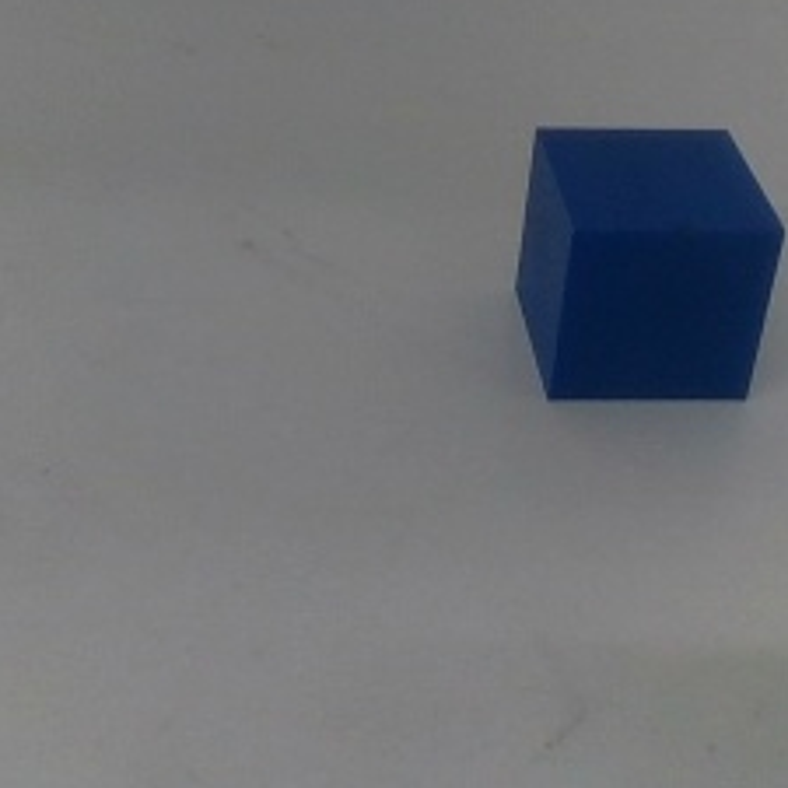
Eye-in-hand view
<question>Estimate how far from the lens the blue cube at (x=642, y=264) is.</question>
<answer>38.1 cm</answer>
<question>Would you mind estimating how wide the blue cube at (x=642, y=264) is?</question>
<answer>6.7 cm</answer>
